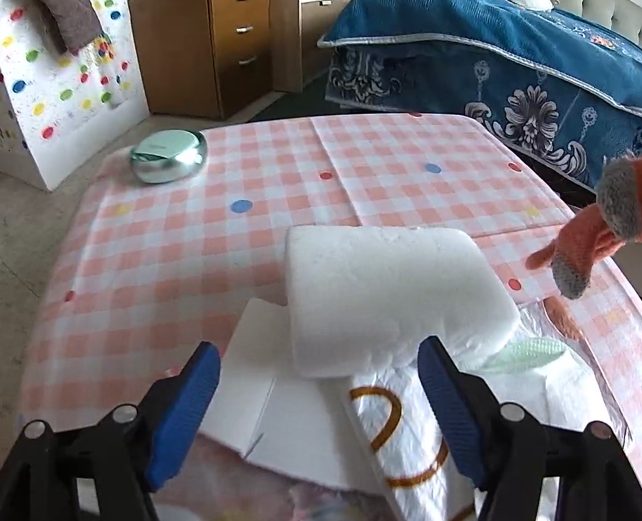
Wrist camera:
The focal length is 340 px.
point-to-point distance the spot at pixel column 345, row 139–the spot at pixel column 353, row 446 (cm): 25.7
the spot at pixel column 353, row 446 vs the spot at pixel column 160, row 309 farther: spot at pixel column 160, row 309
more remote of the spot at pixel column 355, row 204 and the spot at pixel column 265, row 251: spot at pixel column 355, row 204
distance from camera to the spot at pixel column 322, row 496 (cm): 10.9
